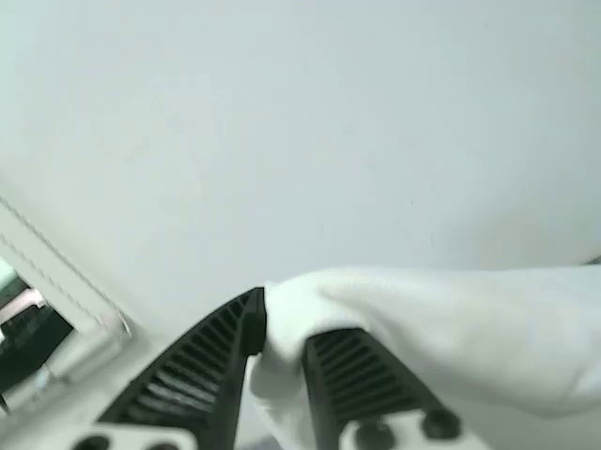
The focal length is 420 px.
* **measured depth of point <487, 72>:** 17.1 inches
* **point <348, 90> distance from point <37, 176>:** 14.0 inches
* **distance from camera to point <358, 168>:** 18.8 inches
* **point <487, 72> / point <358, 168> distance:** 6.4 inches
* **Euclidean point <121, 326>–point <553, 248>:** 21.2 inches
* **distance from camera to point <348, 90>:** 17.5 inches
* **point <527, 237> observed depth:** 20.0 inches
